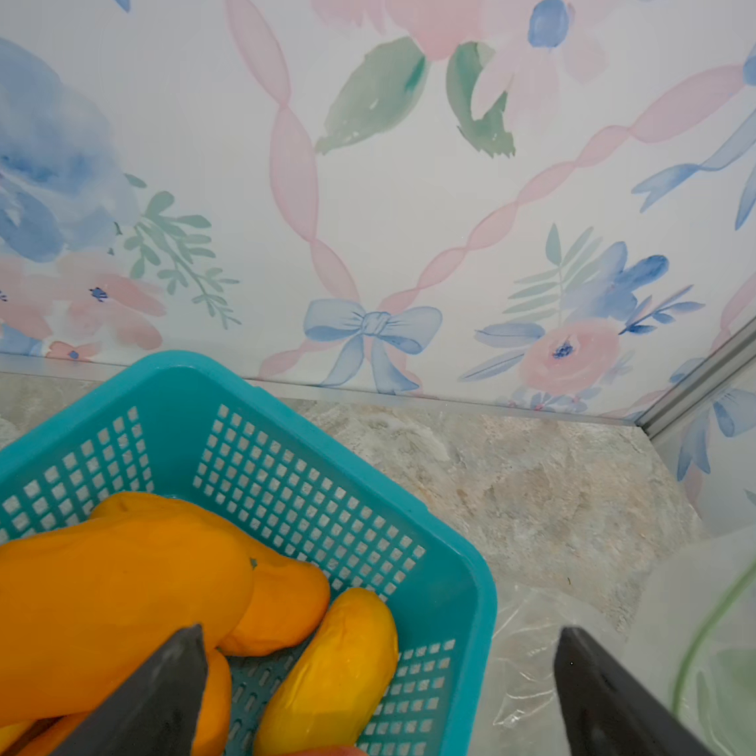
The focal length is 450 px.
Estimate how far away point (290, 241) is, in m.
0.367
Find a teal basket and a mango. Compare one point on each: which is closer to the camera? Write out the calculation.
Teal basket: pixel (173, 430), depth ≈ 30.6 cm
Mango: pixel (328, 695), depth ≈ 25.3 cm
Comparison: 25.3 < 30.6
Answer: mango
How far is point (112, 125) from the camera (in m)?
0.283
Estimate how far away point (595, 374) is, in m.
0.597
